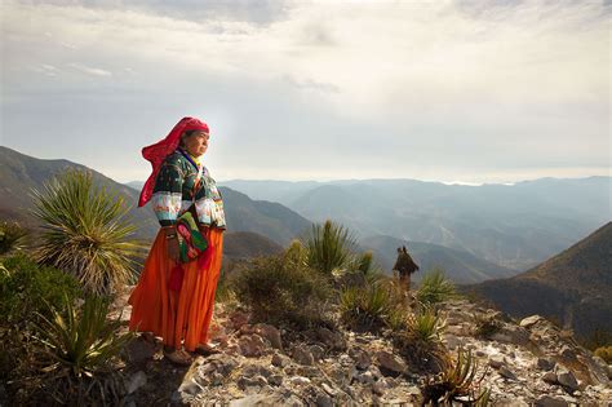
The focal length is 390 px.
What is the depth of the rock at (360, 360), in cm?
495.3
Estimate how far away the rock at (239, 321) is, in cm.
543.4
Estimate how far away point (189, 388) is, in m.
3.514
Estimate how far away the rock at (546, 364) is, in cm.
554.7
